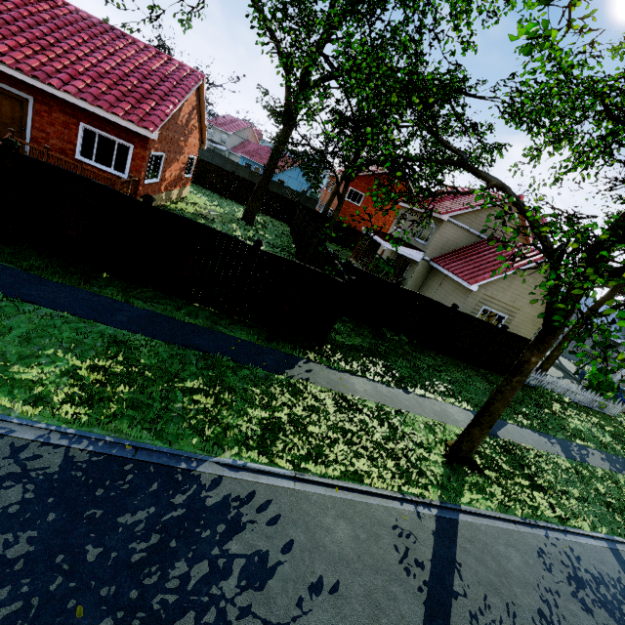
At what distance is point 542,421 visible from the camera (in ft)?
43.5

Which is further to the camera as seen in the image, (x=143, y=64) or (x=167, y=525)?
(x=143, y=64)

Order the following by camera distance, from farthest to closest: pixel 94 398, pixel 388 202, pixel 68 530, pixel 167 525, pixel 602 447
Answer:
pixel 602 447, pixel 388 202, pixel 94 398, pixel 167 525, pixel 68 530

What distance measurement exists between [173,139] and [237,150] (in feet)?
175

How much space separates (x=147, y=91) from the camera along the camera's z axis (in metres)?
13.5

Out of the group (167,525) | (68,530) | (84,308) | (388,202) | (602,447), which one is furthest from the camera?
(602,447)

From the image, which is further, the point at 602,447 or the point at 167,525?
the point at 602,447

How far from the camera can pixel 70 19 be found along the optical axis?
1377 cm

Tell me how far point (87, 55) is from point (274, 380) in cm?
1592

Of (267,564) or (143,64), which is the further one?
(143,64)

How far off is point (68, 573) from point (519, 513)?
9028 millimetres

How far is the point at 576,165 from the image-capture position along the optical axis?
7820 millimetres

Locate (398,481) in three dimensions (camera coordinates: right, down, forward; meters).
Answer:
(1.91, 3.74, 6.90)

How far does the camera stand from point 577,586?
645 centimetres

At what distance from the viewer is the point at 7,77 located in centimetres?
1164

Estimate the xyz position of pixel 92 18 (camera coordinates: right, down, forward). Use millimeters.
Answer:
(-10345, -13831, 14680)

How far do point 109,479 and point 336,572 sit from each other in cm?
363

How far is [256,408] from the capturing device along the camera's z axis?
6953 mm

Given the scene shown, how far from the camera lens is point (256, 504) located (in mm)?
5129

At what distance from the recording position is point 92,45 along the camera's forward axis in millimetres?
13414

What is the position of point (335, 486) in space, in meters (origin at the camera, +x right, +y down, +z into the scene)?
(0.45, 3.41, 6.12)

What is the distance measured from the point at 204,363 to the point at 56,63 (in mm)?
13618

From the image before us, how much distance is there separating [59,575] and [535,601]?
764 centimetres
